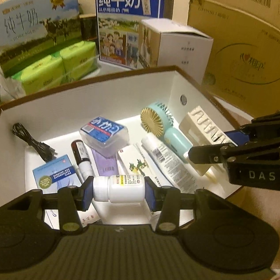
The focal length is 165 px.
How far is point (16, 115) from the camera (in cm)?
24.7
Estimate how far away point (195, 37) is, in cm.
26.2
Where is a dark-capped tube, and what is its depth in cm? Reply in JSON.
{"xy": [81, 157], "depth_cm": 27.1}
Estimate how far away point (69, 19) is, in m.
0.374
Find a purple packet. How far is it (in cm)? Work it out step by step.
Position in the image: (105, 164)
Endpoints: (95, 164), (116, 158)
Apparent size = sqrt((116 - 95)**2 + (164 - 158)**2) = 22 px
Physical size ~ 3.5 cm
Depth = focal length * physical size / apparent size = 165 * 3.5 / 22 = 26.2 cm
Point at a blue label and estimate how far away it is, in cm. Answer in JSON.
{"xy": [104, 133], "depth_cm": 27.0}
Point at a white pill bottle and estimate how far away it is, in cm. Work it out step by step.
Position in the image: (119, 189)
Endpoints: (118, 175), (119, 203)
Apparent size = sqrt((119 - 118)**2 + (203 - 175)**2) = 28 px
Physical size ~ 2.4 cm
Depth = focal length * physical size / apparent size = 165 * 2.4 / 28 = 14.1 cm
